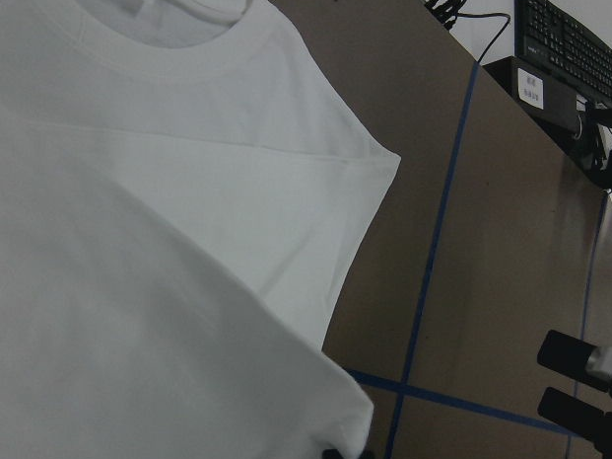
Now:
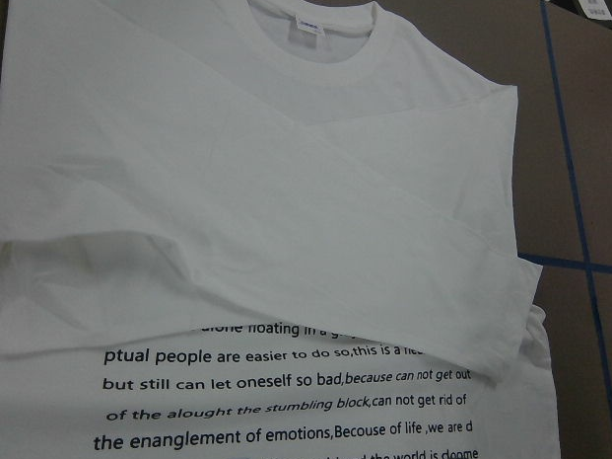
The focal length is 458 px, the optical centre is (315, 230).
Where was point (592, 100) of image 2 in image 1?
[483, 195]
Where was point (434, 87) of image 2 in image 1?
[296, 125]
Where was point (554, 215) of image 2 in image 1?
[386, 321]
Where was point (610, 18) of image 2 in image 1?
[541, 106]
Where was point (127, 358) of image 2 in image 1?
out of view
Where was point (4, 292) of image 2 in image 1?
out of view
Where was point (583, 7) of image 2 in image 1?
[520, 85]
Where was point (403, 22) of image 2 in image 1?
[288, 26]
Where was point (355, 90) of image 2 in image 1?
[174, 95]
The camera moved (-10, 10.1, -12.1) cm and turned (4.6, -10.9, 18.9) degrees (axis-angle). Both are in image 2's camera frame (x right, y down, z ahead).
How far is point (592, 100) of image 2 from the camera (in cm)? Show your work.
In image 1: (483, 195)
Lens distortion: small
Without the rotation = (483, 195) rotated by (-4.6, 10.9, -18.9) degrees = (570, 158)
Disparity in y = 158 - 100 = 58 px
Pixels from centre = 158 - 230 = -72 px
Depth = (focal length × move down - pixels from centre × move ahead) / disparity = (458 × 10.1 - (-72) × (-12.1)) / 58 = (4625.8 - 871.2) / 58 = 3754.6 / 58 = 64.7 cm
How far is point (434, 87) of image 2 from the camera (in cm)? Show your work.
In image 1: (296, 125)
Lens distortion: small
Without the rotation = (296, 125) rotated by (-4.6, 10.9, -18.9) degrees = (355, 160)
Disparity in x = 355 - 434 = -79 px
Pixels from centre = 355 - 315 = 40 px
Depth = (focal length × move right - pixels from centre × move ahead) / disparity = (458 × (-10) - 40 × (-12.1)) / (-79) = (-4580 - (-484)) / (-79) = -4096 / (-79) = 51.8 cm
